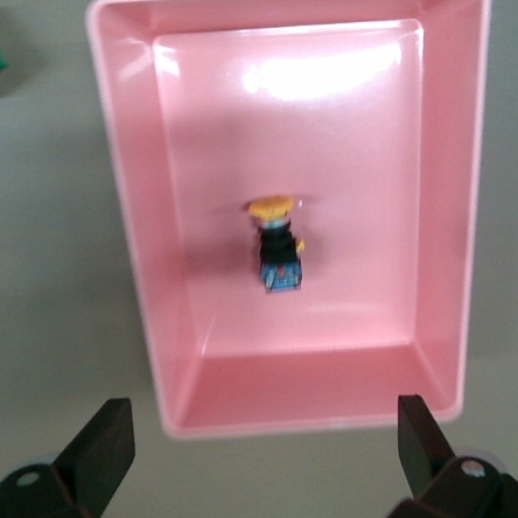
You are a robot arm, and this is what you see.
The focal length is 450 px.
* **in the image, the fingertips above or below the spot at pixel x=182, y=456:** Above.
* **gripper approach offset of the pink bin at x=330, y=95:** 229 mm.
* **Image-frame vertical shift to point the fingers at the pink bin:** Up.
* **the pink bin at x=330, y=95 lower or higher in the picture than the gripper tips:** Higher.
